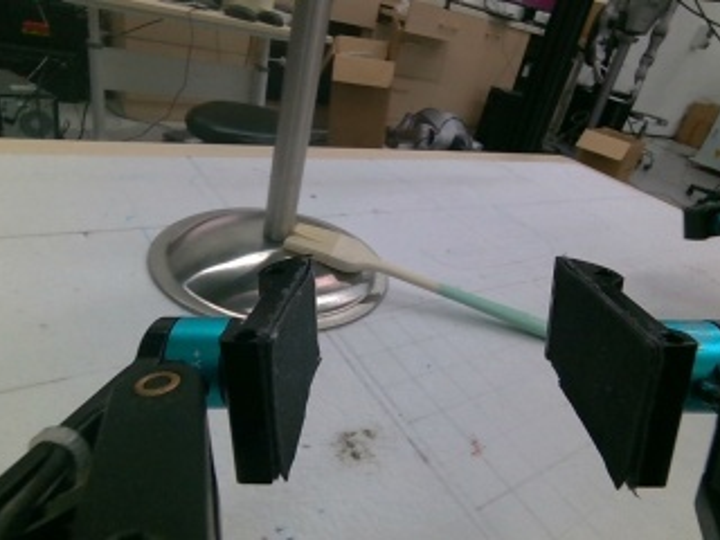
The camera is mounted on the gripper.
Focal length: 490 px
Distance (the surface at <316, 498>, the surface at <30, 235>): 0.237 m
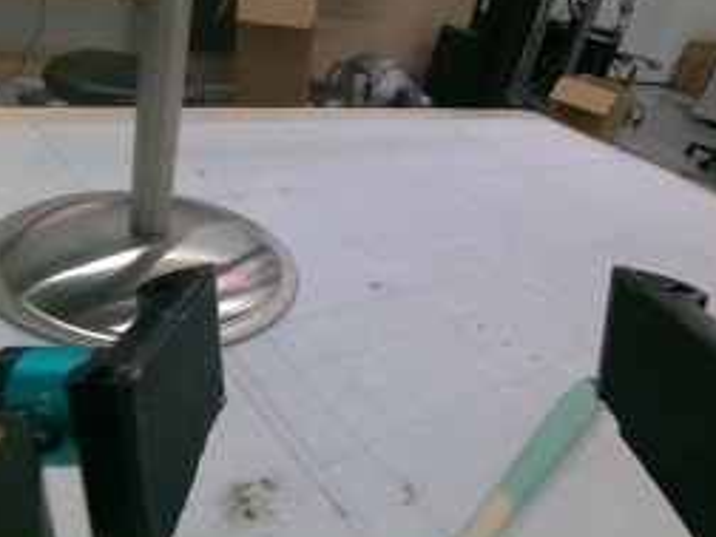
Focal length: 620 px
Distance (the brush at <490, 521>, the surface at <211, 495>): 0.095 m
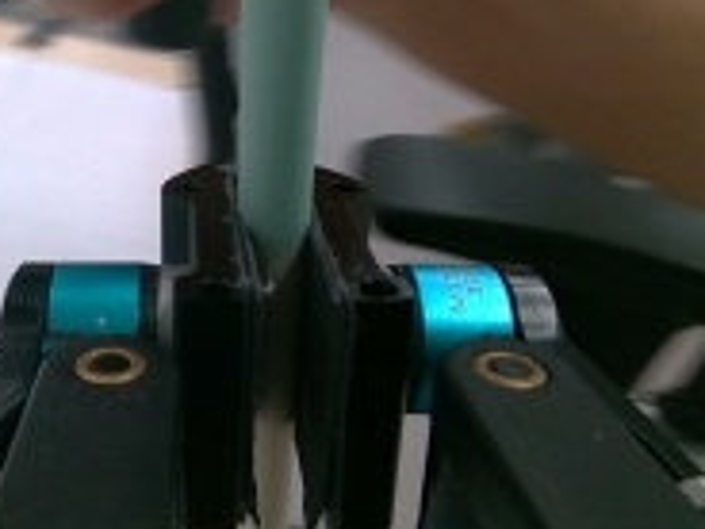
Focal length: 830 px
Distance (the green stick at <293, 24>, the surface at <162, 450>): 0.040 m
